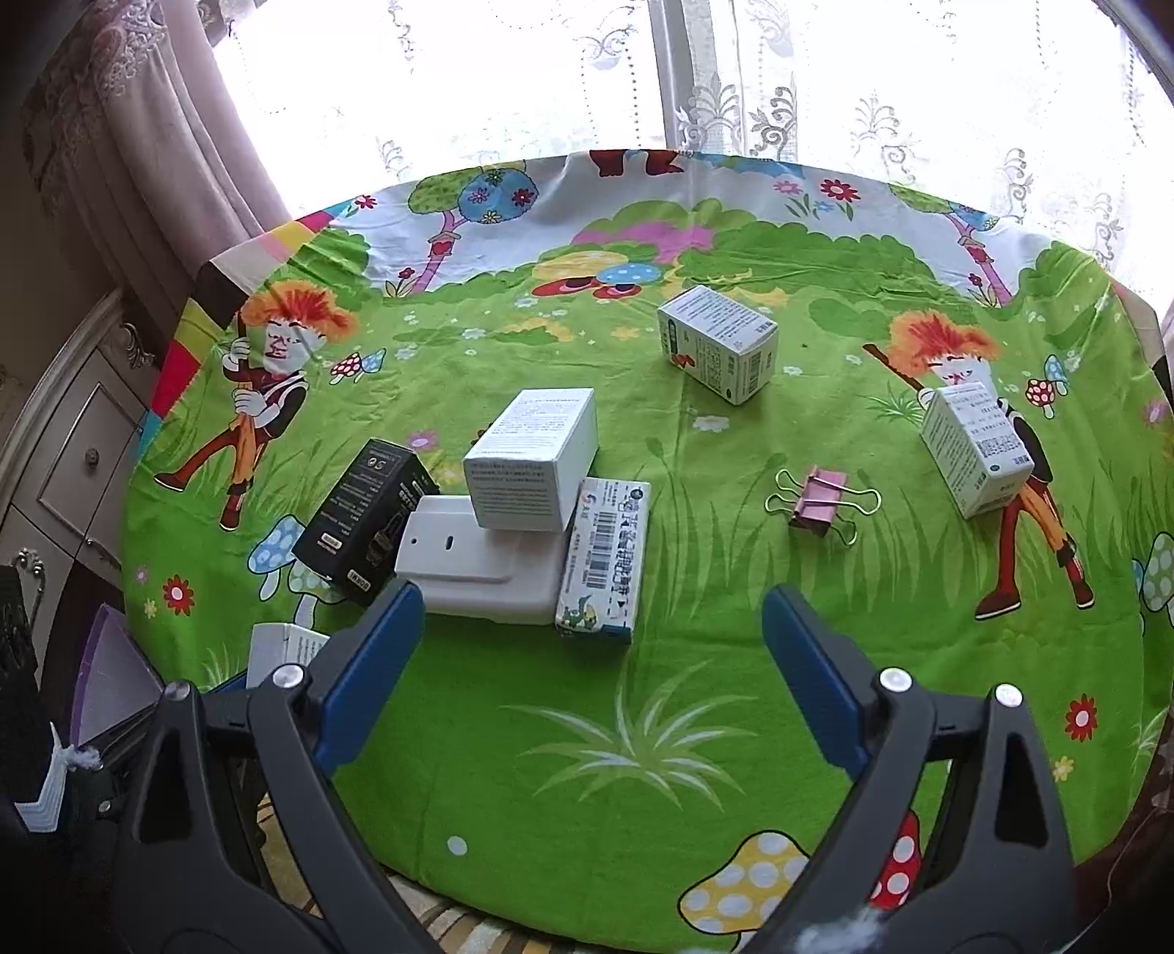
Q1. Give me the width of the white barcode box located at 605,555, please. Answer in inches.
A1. 1.3 in.

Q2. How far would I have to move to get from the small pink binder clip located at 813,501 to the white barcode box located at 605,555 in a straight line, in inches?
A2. 3.9 in.

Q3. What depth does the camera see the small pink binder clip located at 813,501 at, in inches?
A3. 7.6 in.

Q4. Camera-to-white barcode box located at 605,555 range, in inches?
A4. 7.5 in.

